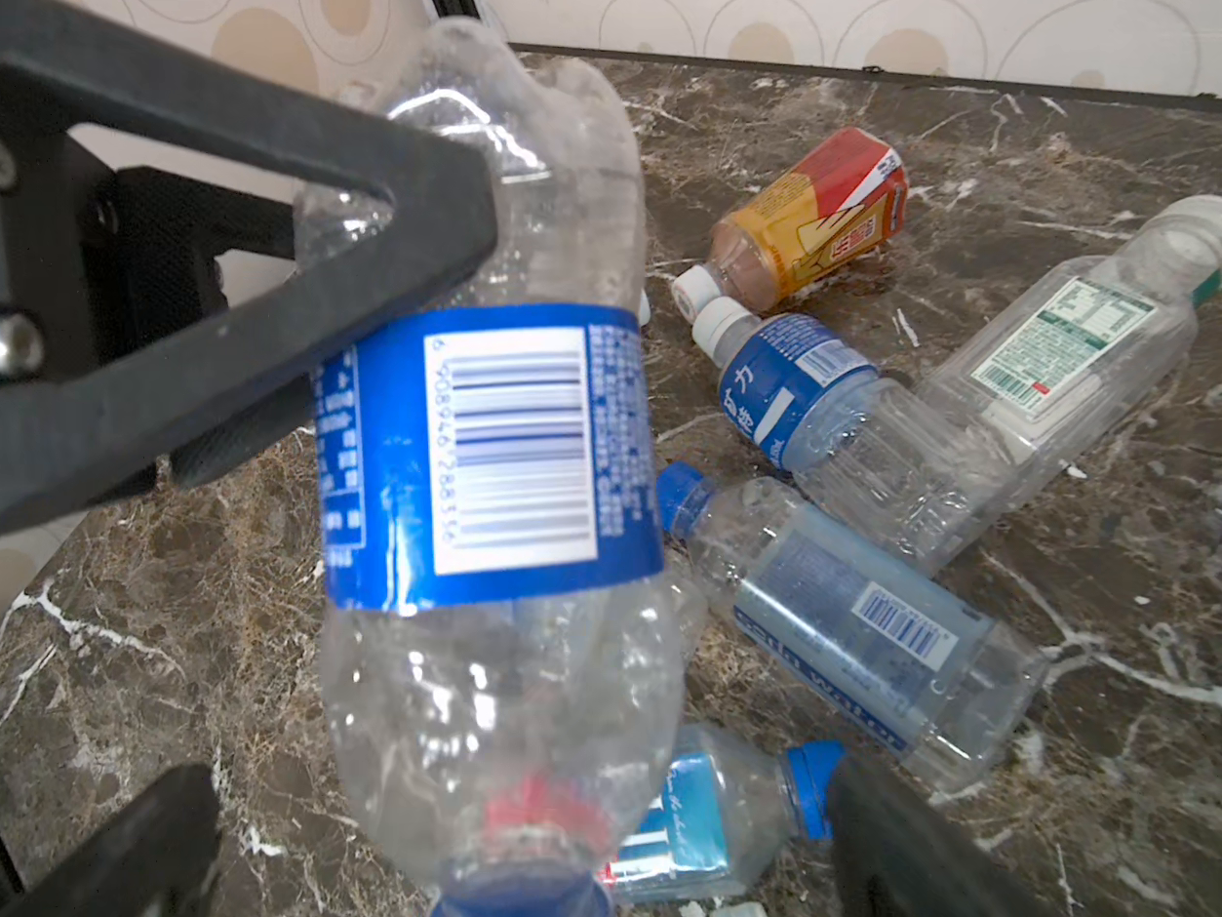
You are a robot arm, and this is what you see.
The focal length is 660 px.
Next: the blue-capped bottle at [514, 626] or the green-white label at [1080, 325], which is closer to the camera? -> the blue-capped bottle
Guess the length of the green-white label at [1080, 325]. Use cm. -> 6.9 centimetres
